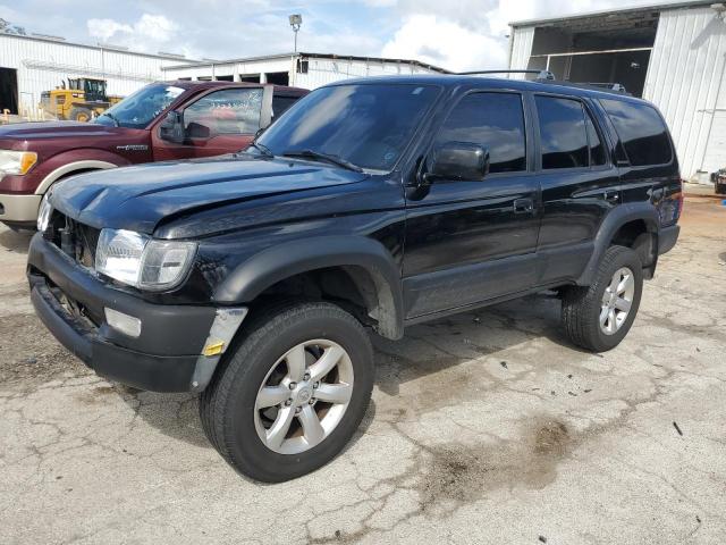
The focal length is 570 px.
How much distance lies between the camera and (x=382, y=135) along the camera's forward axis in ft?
10.3

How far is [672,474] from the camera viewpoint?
2.90 m

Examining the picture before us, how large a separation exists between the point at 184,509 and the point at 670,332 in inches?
172

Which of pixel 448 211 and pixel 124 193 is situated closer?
pixel 124 193

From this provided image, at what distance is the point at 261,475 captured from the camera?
2566 mm

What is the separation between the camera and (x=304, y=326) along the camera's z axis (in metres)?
2.50

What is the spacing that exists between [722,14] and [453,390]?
1588cm

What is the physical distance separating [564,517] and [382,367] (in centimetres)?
166

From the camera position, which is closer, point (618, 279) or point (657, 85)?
point (618, 279)

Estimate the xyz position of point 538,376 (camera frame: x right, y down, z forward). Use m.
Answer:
(1.22, 0.72, 3.98)

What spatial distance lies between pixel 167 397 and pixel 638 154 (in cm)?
382

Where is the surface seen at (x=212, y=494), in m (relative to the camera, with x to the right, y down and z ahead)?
(-0.68, 1.00, 2.56)

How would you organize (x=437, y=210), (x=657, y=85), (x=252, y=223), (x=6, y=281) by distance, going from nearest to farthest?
(x=252, y=223)
(x=437, y=210)
(x=6, y=281)
(x=657, y=85)

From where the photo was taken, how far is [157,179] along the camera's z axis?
276 cm

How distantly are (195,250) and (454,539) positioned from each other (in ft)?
5.21

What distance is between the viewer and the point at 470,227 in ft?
10.5

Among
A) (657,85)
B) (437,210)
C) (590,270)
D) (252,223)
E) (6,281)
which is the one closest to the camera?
(252,223)

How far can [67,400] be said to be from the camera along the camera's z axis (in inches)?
129

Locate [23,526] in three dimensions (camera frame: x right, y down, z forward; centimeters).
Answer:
(-136, 102, 229)

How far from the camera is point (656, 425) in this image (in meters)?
3.38

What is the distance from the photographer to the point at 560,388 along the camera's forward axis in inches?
150

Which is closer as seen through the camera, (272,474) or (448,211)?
(272,474)

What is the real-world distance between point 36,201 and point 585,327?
5.16m
